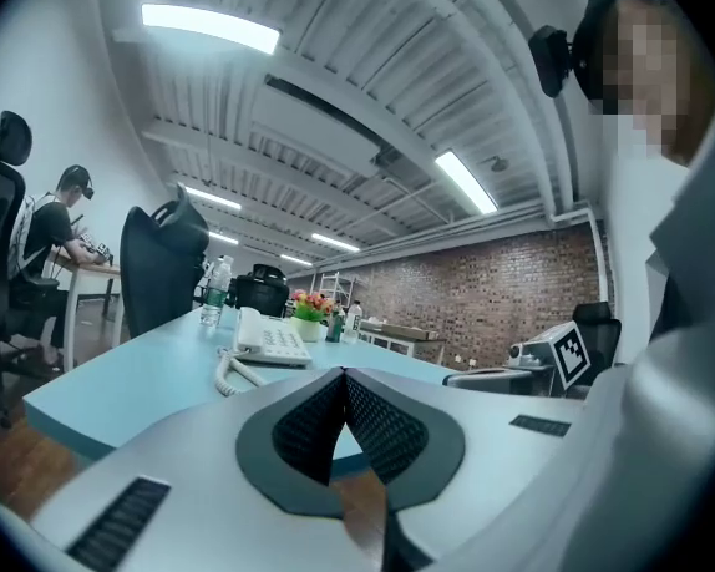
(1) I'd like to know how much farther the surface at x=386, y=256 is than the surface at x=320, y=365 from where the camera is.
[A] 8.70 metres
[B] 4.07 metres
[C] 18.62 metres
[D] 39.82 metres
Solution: B
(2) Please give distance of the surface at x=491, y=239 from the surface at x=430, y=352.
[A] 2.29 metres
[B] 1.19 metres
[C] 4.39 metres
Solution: A
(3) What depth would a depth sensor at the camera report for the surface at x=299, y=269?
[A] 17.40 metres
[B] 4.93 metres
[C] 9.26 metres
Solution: B
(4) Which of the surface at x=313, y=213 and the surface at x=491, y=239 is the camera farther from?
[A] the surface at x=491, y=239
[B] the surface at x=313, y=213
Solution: B
